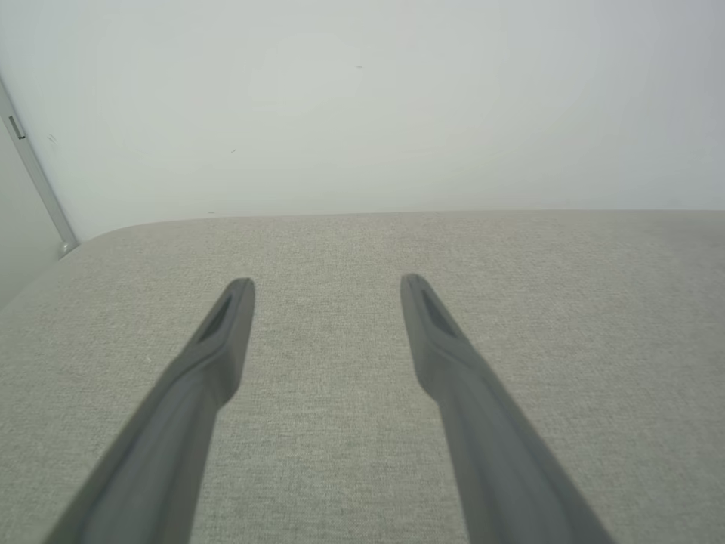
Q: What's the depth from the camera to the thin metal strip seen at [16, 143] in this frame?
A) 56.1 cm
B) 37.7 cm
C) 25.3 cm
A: A) 56.1 cm
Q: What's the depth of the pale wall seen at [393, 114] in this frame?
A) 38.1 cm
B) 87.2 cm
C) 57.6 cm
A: C) 57.6 cm
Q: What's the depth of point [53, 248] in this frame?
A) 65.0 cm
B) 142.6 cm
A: A) 65.0 cm
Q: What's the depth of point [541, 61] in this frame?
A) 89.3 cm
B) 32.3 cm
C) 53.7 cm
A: C) 53.7 cm
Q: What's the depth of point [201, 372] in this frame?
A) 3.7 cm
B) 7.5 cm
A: B) 7.5 cm
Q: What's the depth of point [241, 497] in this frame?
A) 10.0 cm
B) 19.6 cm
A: B) 19.6 cm
